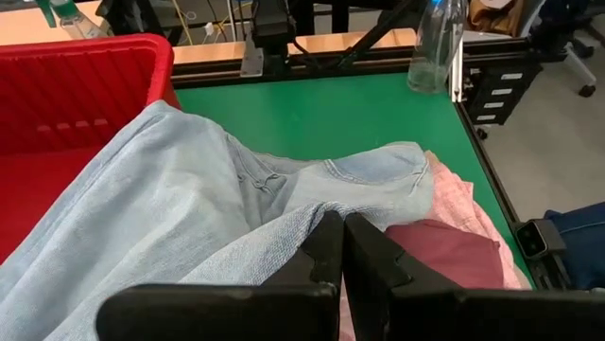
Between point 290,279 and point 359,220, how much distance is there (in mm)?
43

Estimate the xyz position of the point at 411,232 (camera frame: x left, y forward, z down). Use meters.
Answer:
(-0.117, 0.334, 0.065)

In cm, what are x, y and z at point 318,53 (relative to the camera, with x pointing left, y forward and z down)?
(-3.1, 72.6, -28.4)

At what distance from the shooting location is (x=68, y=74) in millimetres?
456

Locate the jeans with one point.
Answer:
[294,243]

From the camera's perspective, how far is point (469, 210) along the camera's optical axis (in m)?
0.36

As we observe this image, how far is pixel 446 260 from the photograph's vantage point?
31.0cm

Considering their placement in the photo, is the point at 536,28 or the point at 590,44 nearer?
the point at 536,28

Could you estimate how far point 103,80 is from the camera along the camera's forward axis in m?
0.47

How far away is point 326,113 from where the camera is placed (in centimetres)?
63.0

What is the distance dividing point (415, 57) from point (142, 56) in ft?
1.66

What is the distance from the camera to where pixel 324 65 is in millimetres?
688

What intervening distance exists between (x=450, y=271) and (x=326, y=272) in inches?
11.30

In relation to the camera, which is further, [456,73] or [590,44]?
[590,44]

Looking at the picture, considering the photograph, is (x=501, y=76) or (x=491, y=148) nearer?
(x=501, y=76)

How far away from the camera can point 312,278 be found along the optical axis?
61 millimetres

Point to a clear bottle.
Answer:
(435,43)

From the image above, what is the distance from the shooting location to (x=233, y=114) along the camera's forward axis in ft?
2.10

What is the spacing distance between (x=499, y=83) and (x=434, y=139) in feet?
0.95
